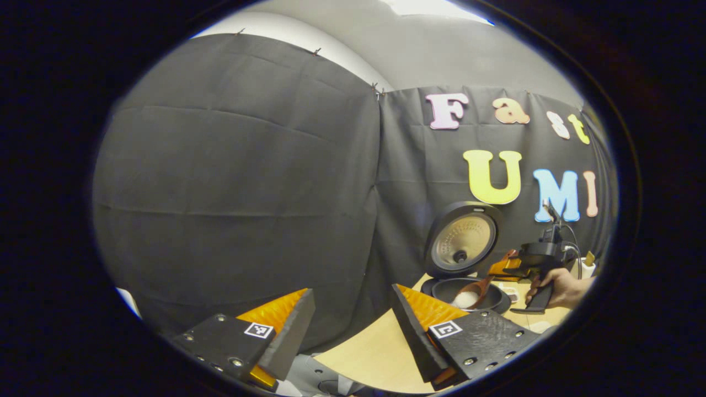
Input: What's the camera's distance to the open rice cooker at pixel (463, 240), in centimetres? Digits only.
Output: 46.3
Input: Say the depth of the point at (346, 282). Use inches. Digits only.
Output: 35.8
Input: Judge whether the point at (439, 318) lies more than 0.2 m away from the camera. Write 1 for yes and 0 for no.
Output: 0
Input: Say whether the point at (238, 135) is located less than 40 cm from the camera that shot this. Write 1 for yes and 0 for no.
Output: 0
